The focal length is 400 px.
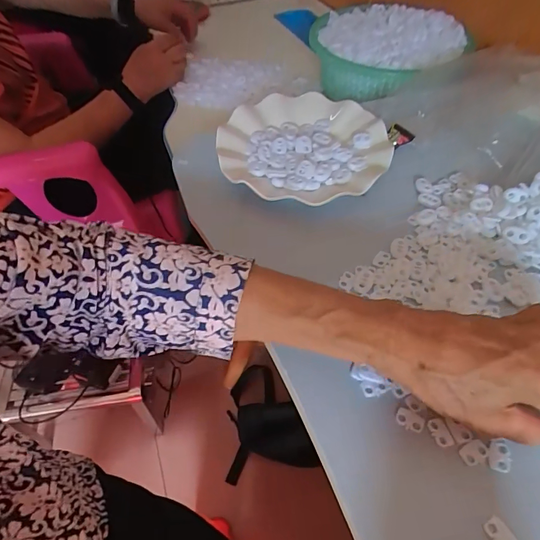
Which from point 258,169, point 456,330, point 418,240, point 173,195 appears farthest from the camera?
point 173,195

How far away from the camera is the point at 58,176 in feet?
2.183

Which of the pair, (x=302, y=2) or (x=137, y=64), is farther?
(x=302, y=2)

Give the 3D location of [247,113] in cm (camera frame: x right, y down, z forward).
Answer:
(-2.7, -18.3, 47.5)

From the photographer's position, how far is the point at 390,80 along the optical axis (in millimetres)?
548

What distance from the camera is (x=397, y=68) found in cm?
56.1

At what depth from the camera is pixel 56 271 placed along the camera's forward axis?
23.7 cm

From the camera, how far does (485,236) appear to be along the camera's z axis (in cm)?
36.1

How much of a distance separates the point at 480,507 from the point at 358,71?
51.9cm

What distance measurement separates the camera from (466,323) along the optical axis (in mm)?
241

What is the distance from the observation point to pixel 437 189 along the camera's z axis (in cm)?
41.5

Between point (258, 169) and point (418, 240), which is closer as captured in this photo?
point (418, 240)

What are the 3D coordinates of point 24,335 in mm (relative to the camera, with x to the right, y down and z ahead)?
(-153, 41, 251)

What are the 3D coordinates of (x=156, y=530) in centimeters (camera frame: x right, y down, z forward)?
(-10.9, 25.1, 39.0)

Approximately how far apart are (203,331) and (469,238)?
0.252m

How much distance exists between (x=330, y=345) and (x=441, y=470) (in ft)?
0.343

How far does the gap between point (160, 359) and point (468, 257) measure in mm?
906

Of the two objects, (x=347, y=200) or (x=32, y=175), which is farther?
(x=32, y=175)

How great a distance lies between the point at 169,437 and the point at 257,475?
0.233m

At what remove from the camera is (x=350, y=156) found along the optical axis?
0.427m

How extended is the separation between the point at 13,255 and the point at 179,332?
0.110 m

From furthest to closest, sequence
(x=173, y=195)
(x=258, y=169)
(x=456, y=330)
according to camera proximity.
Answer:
1. (x=173, y=195)
2. (x=258, y=169)
3. (x=456, y=330)

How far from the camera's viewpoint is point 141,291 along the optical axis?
26.7 centimetres
